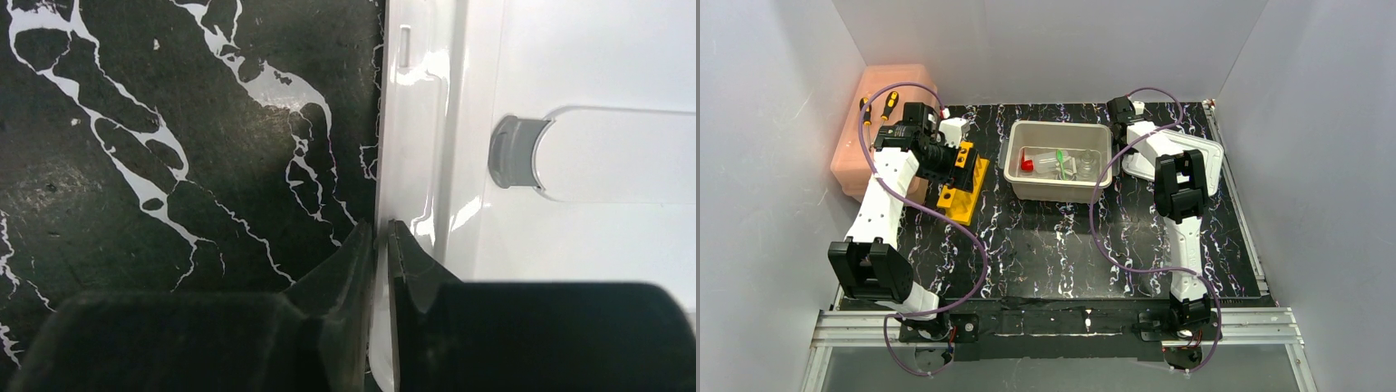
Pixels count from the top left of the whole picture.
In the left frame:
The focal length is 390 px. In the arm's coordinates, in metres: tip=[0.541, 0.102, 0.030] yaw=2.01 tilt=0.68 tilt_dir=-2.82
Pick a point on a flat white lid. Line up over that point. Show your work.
Flat white lid: pixel (616, 138)
Where the gripper would land: (364, 224)
Offset right in the image ≈ 0.104 m
Offset up in the image ≈ 0.032 m
Image right, in the arm's axes = (cos(yaw), sin(yaw)) = (cos(2.01), sin(2.01)) = (-0.425, 0.905)
Image up, in the arm's axes = (-sin(yaw), cos(yaw)) = (-0.905, -0.425)
Move = offset right × image right + offset up × image up = 0.104 × (-0.425, 0.905) + 0.032 × (-0.905, -0.425) = (-0.073, 0.081) m
Goal = tip + move = (0.541, 0.102) + (-0.073, 0.081) = (0.468, 0.183) m
Length of the move = √((-0.073)² + 0.081²) = 0.109 m
Lined up to begin with (within 0.02 m)? 0.109 ≥ 0.02, so no
